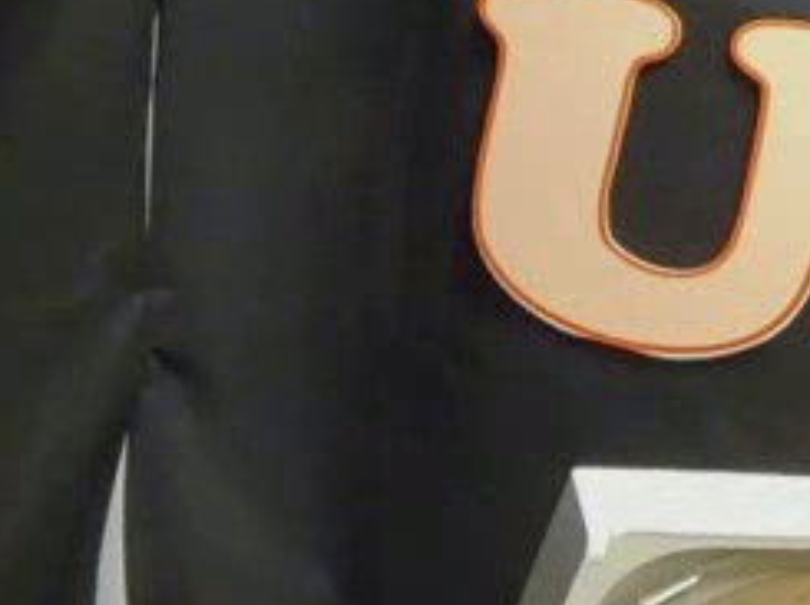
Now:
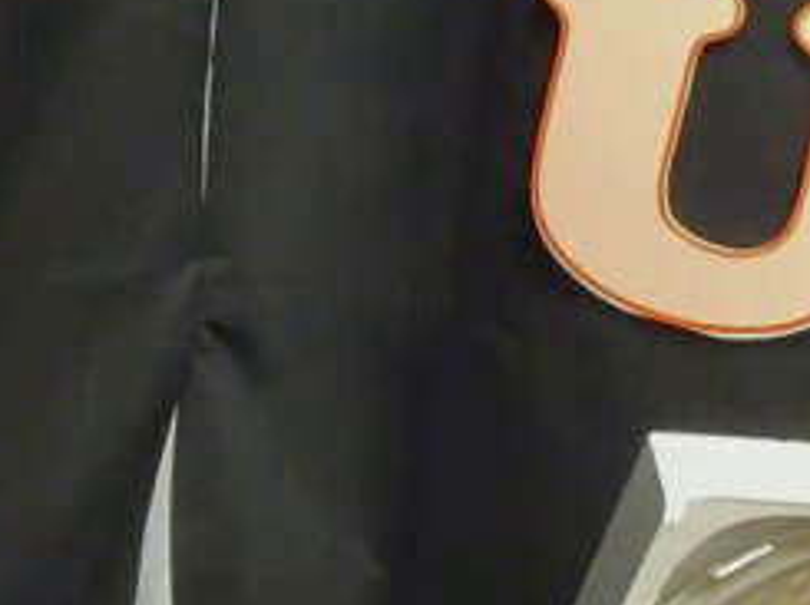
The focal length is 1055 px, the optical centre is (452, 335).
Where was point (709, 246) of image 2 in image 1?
[649, 266]
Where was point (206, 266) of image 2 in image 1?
[151, 296]
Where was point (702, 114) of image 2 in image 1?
[640, 135]
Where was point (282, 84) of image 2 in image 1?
[223, 111]
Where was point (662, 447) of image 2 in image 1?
[587, 483]
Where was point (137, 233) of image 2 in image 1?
[81, 262]
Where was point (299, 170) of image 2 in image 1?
[241, 196]
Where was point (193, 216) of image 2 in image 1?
[138, 244]
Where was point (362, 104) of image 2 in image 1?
[302, 129]
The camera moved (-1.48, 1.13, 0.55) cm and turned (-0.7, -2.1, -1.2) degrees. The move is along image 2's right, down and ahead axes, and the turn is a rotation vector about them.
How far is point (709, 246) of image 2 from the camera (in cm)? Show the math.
Match in image 1: (649, 266)
Lens distortion: too large to triangulate
Depth by eye: about 77.5 cm
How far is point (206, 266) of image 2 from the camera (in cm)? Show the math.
Match in image 1: (151, 296)
Lens distortion: too large to triangulate
Depth by eye: about 89.3 cm
